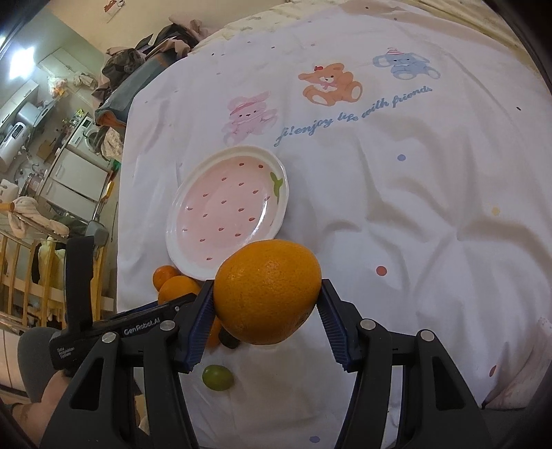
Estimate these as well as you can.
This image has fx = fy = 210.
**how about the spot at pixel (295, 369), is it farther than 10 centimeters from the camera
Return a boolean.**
true

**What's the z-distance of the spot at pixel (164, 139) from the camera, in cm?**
Around 44.5 centimeters.

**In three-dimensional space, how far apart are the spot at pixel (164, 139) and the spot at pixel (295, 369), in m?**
Close to 0.527 meters.

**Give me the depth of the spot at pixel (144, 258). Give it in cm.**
The camera is 31.4 centimeters from the spot at pixel (144, 258).

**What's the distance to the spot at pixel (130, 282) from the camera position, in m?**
The depth is 0.306 meters.

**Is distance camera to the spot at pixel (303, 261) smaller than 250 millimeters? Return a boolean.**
true

